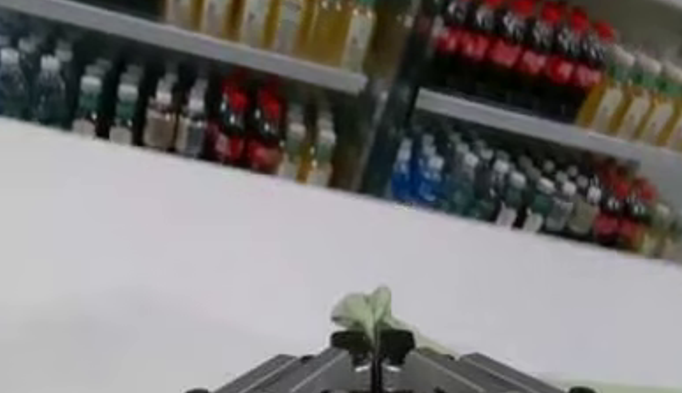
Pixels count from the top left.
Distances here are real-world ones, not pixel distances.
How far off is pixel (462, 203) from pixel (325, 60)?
They're about 47 centimeters apart.
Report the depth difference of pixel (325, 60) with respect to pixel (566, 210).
My estimate is -22 centimeters.
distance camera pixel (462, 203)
Roughly 139 centimeters.
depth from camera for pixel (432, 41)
The camera is 112 centimeters from pixel (432, 41).
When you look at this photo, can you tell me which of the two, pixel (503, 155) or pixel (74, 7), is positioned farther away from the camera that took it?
Pixel (503, 155) is further away.
